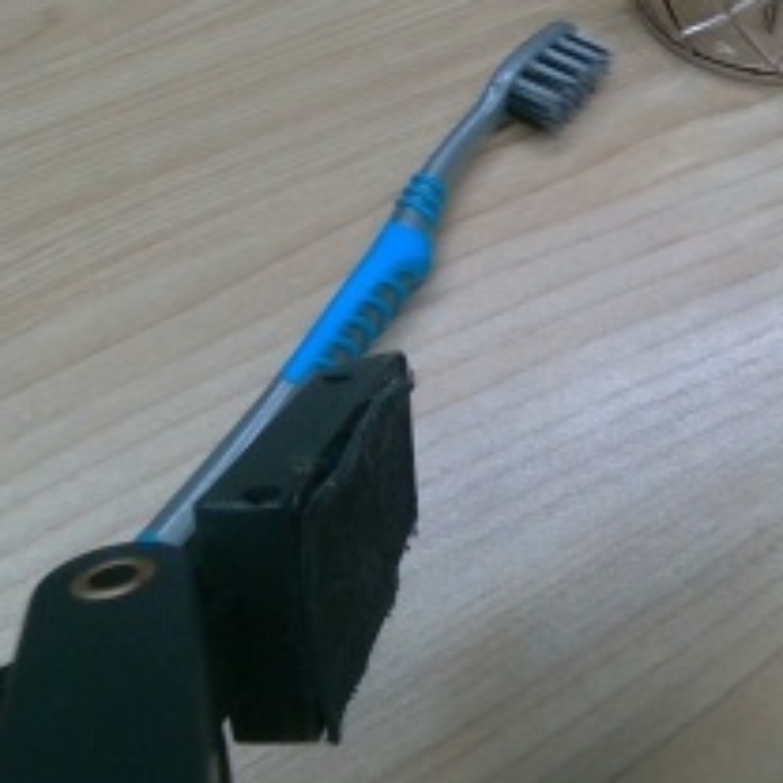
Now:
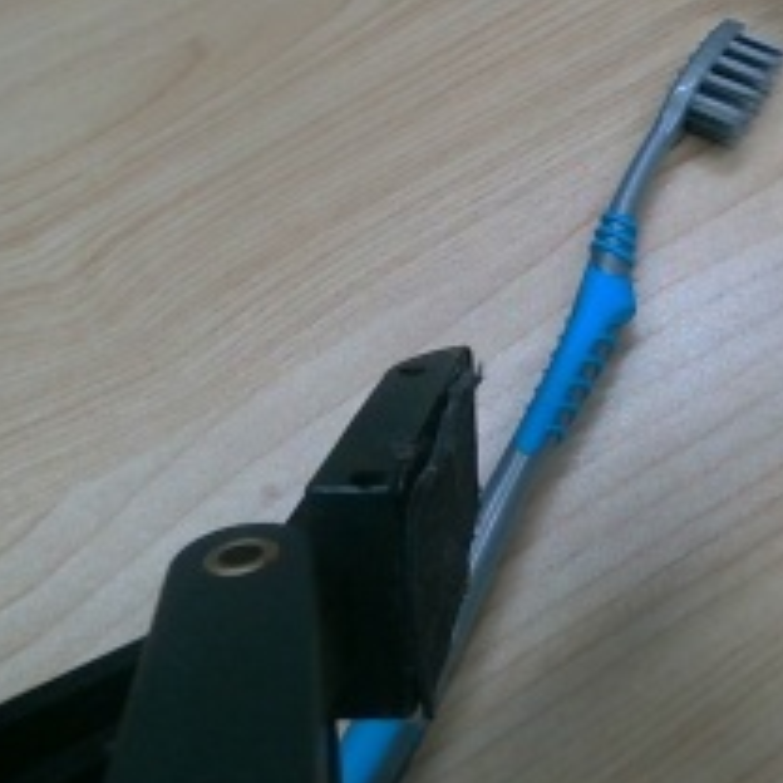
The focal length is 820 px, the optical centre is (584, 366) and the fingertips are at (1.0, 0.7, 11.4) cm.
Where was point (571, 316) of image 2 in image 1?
[362, 261]
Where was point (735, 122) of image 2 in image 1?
[556, 107]
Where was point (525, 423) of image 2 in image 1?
[296, 355]
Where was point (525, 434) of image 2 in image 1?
[293, 365]
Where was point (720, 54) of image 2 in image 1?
[547, 47]
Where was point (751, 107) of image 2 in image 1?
[571, 94]
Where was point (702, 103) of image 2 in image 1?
[524, 88]
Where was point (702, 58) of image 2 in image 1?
[528, 48]
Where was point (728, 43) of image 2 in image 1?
[556, 38]
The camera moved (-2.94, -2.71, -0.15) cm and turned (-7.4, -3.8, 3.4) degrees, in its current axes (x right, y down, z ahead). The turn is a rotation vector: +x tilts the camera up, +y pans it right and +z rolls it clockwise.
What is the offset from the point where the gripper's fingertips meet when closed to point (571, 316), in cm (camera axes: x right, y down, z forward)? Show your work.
Same point in image 1: (362, 261)
Lens distortion: small
Corrected for the turn = (362, 261) rotated by (7.4, 3.8, -3.4) degrees = (406, 166)
Disparity in x = 406 - 571 = -165 px
Pixels from centre = 406 - 584 = -178 px
Depth = (focal length * move right - pixels from centre * move ahead) / disparity = (820 * (-2.94) - (-178) * (-0.15)) / (-165) = (-2410.8 - 26.7) / (-165) = -2437.5 / (-165) = 14.8 cm
Right of the camera = (x - centre x) * depth / focal length = (571 - 584) * 14.8 / 820 = -0.2 cm
Down from the camera = (y - centre y) * depth / focal length = (316 - 366) * 14.8 / 820 = -0.9 cm
From the fingertips = (right, down, depth) - fingertips = (-0.2, -0.9, 14.8) - (1.0, 0.7, 11.4) = (-1.2, -1.6, 3.4) cm
If I closed now, would that point be between the fingertips? no
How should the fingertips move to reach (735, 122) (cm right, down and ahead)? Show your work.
Same point in image 1: (556, 107)
Lens distortion: small
Corrected for the turn = (556, 107) rotated by (7.4, 3.8, -3.4) degrees = (591, -14)
Disparity in x = 591 - 735 = -144 px
Pixels from centre = 591 - 584 = 7 px
Depth = (focal length * move right - pixels from centre * move ahead) / disparity = (820 * (-2.94) - 7 * (-0.15)) / (-144) = (-2410.8 - (-1.05)) / (-144) = -2409.75 / (-144) = 16.7 cm
Right of the camera = (x - centre x) * depth / focal length = (735 - 584) * 16.7 / 820 = 3.1 cm
Down from the camera = (y - centre y) * depth / focal length = (122 - 366) * 16.7 / 820 = -5.0 cm
From the fingertips = (right, down, depth) - fingertips = (3.1, -5.0, 16.7) - (1.0, 0.7, 11.4) = (2.1, -5.7, 5.3) cm
If I closed now, would that point be between the fingertips? no
